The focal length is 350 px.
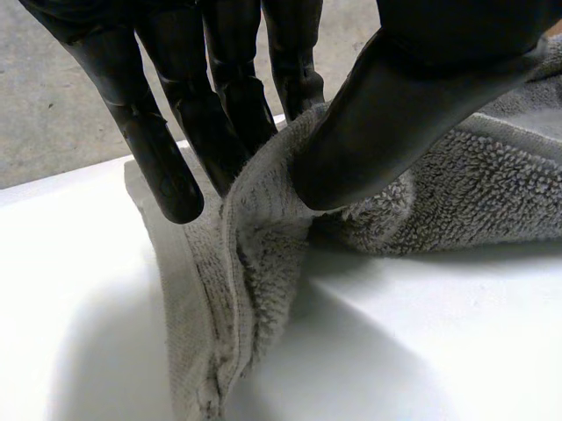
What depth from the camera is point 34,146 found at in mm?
513

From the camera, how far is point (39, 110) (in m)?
0.51

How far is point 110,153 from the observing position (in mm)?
569

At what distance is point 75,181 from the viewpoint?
485 mm

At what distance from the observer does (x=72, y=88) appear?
520 mm

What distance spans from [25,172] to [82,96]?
144 millimetres

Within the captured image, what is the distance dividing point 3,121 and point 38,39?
0.13 m

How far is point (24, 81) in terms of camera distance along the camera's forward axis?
0.49 m

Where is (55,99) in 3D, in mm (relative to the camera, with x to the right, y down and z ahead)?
(-339, -171, 512)

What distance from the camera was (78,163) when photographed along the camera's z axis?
548mm

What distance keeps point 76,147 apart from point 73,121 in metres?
0.04

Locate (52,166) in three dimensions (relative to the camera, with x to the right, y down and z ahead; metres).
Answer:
(-0.356, -0.074, 0.530)

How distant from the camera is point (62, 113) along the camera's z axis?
1.713ft

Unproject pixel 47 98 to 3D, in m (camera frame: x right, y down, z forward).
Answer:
(-0.348, -0.171, 0.508)

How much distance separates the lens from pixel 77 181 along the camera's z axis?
47.8cm
